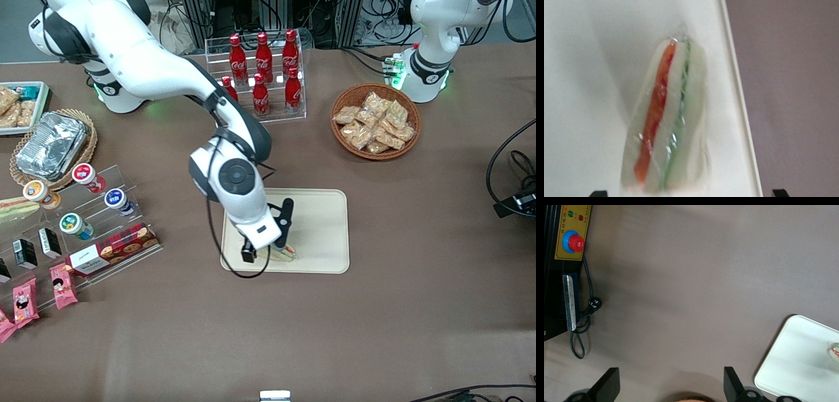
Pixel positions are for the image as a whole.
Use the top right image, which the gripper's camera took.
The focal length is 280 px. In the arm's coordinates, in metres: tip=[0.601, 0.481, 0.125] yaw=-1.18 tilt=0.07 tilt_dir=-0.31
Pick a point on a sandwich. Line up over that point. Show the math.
Sandwich: at (665, 119)
Going straight down, the gripper lands at: (695, 146)
Error right in the picture ≈ -0.025 m
Error up in the picture ≈ 0.029 m
Picture right, in the arm's axes = (cos(yaw), sin(yaw)) = (cos(-1.18), sin(-1.18)) = (0.381, -0.925)
Picture up, in the arm's axes = (-sin(yaw), cos(yaw)) = (0.925, 0.381)
Move = error right × picture right + error up × picture up = -0.025 × (0.381, -0.925) + 0.029 × (0.925, 0.381) = (0.017, 0.034) m
Goal = tip + move = (0.601, 0.481) + (0.017, 0.034) = (0.618, 0.515) m
Length of the move = √(0.017² + 0.034²) = 0.038 m
Lined up before moving (within 0.02 m)? 0.038 ≥ 0.02, so no
